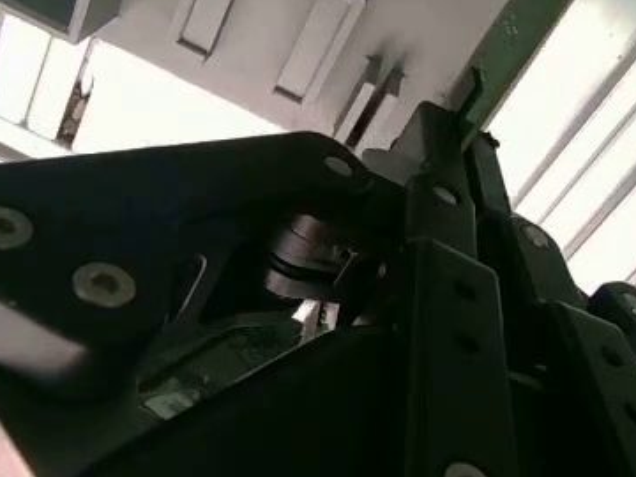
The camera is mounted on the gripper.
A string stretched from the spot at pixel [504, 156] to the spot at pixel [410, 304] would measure 0.24m.
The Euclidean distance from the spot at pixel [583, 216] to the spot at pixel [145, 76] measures 0.21m.
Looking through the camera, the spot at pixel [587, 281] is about 0.35m away.
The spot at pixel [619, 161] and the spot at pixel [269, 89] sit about 0.16m from each other.
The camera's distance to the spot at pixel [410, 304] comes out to 0.09m.
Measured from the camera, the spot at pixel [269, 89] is 0.30m away.
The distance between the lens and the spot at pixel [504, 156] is 0.31m.
